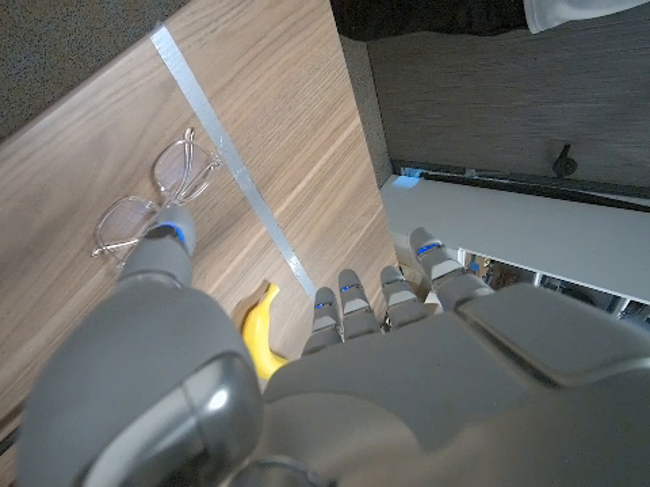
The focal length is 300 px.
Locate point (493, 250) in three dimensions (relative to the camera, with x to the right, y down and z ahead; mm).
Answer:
(855, 40, 1660)

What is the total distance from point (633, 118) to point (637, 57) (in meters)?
0.225

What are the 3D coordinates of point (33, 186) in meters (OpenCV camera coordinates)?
(-0.227, -0.041, 0.210)

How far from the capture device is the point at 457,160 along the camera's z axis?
6.312 ft

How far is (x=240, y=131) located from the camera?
33.6 cm

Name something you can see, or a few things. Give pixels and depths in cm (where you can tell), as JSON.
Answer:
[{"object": "yellow banana", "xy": [260, 332], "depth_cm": 41.0}, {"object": "clear-framed glasses", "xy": [153, 209]}]

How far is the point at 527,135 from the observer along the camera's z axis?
1.581 meters

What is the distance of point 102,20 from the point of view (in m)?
0.849

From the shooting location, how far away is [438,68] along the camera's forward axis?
5.201ft

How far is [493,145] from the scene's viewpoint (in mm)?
1719

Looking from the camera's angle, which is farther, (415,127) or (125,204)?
(415,127)

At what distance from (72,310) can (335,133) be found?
380mm

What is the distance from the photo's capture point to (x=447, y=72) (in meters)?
1.576

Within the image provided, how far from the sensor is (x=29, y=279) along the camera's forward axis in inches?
8.65

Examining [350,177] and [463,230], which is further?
[463,230]

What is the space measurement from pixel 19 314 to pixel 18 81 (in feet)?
2.952

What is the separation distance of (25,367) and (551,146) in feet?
6.332

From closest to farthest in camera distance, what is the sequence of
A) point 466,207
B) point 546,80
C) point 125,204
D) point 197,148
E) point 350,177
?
point 125,204 → point 197,148 → point 350,177 → point 546,80 → point 466,207
